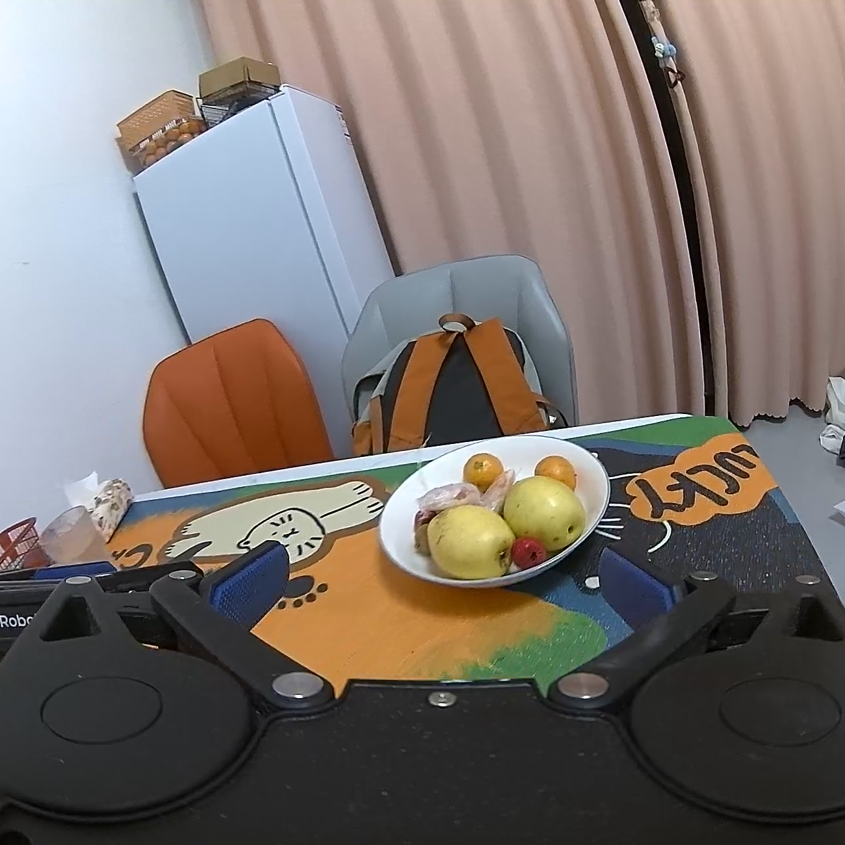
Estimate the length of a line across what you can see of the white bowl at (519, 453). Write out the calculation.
Physical span: about 20.2 cm
Opposite edges: (380, 541), (609, 484)
Apparent span = sqrt((609 - 380)^2 + (541 - 484)^2) = 236 px
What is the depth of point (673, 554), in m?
0.35
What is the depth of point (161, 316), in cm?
119.0
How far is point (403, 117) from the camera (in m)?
1.32
